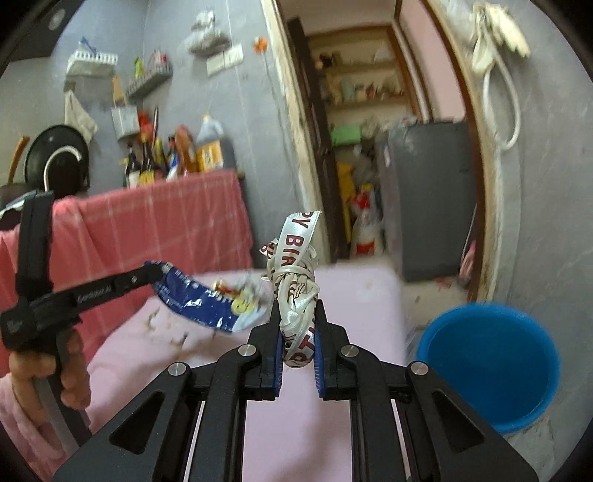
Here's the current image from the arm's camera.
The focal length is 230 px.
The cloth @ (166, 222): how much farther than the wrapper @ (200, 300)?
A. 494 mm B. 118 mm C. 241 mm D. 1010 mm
C
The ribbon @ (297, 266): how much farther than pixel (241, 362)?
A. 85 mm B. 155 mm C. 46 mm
C
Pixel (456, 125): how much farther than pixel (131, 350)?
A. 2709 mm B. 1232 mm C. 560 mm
C
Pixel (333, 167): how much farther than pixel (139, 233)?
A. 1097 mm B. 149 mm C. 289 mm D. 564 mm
A
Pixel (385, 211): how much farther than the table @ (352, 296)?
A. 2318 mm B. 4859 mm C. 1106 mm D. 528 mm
C
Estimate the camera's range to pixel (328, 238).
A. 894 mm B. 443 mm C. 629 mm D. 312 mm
A
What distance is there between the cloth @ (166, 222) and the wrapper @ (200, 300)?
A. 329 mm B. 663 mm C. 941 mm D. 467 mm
A
